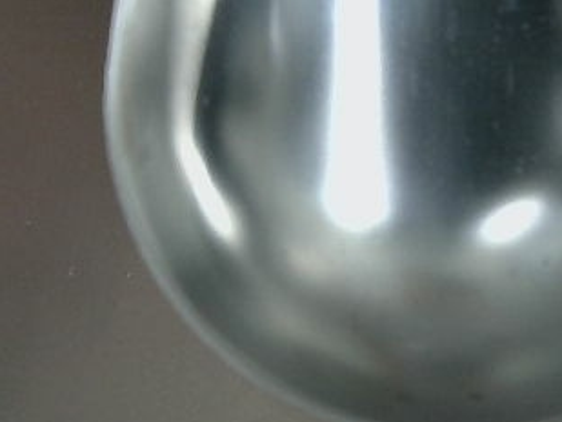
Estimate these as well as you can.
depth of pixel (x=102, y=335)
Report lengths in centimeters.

37.5 cm

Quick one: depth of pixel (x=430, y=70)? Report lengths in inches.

5.6 in

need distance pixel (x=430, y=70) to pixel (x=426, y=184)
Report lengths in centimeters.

2.1 cm

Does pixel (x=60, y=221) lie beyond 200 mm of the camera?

Yes

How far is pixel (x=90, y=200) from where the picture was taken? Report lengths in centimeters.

34.3 cm

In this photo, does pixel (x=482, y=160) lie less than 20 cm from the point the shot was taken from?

Yes

